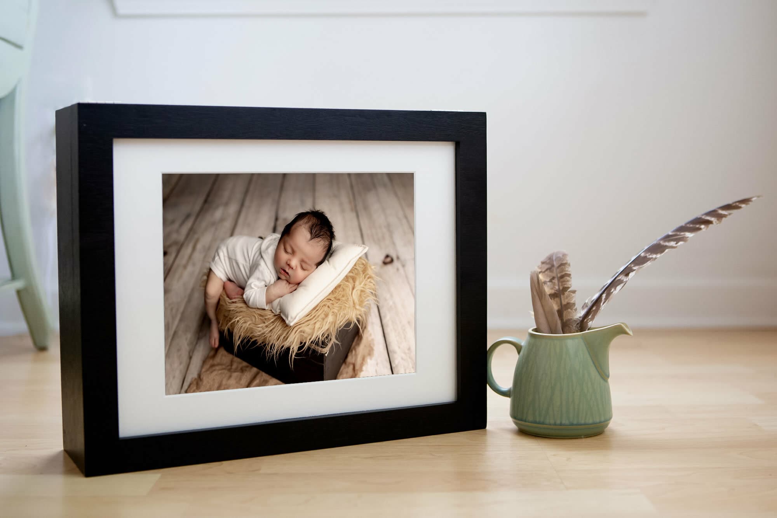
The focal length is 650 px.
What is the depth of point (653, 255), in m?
0.696
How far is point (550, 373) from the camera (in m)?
0.715
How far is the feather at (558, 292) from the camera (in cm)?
73.8
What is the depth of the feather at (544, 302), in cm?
73.9
